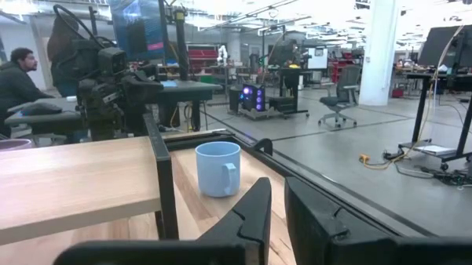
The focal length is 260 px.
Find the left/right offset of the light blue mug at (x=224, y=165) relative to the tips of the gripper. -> left by 6.0 cm
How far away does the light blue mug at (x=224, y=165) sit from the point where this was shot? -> 45.0 cm
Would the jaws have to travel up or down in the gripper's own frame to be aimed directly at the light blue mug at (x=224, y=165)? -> down
